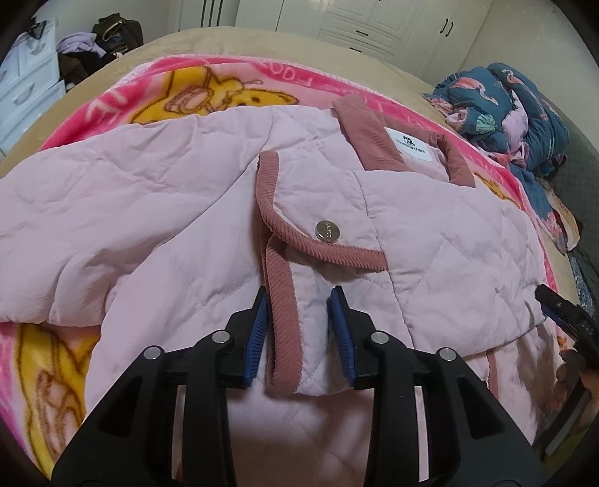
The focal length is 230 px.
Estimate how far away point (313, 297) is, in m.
0.106
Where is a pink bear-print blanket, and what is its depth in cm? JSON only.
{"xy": [224, 93], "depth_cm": 26.9}
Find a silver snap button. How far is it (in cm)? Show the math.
Position in the image: (327, 229)
Edges: (315, 227), (339, 236)
Apparent span = √((339 - 315)² + (236 - 227)²) = 26 px
True span ≈ 1.4 cm
Depth = focal length · true span / apparent span = 230 · 1.4 / 26 = 12.4 cm
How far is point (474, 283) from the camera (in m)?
0.129
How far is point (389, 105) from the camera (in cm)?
40.8
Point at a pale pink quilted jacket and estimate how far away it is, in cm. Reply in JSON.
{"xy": [442, 239], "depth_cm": 14.4}
